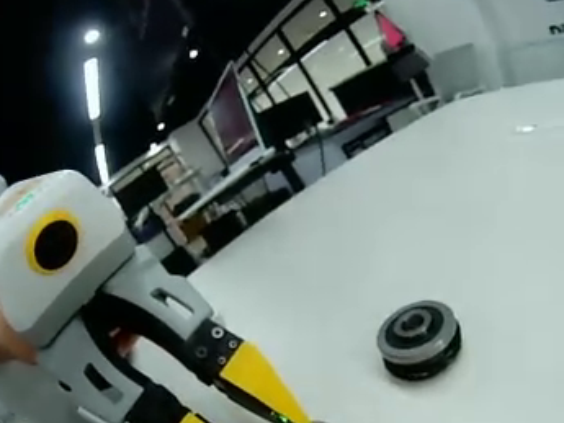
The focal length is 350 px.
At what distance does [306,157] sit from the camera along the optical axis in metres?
2.03

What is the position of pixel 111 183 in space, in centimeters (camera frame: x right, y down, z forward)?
(-226.4, -48.5, 425.6)

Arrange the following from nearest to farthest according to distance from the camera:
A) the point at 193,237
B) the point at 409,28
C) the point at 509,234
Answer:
the point at 509,234
the point at 409,28
the point at 193,237

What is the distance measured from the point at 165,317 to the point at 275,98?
168.98 inches

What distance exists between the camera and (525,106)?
54.8 cm

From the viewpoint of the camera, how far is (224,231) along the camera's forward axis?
328.8cm

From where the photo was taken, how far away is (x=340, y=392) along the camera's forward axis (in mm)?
162

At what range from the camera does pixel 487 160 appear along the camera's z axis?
1.207ft

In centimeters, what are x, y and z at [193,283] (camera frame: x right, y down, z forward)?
(-15.1, 11.6, 56.3)

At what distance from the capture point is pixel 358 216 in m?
0.42

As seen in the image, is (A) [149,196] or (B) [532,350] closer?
(B) [532,350]

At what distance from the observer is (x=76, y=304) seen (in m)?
0.14

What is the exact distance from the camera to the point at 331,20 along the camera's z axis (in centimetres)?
309.4

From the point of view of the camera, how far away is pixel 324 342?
8.44 inches

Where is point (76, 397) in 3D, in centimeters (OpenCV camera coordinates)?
(-9.6, 7.5, 11.8)

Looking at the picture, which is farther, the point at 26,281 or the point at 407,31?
the point at 407,31

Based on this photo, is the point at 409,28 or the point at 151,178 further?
the point at 151,178

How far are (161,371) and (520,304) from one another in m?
0.33

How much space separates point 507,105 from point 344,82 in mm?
2530

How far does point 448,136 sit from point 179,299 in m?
0.58

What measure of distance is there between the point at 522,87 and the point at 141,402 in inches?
43.29

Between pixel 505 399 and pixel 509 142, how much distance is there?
1.328ft

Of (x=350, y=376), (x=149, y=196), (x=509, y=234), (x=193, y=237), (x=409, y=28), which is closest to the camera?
(x=350, y=376)
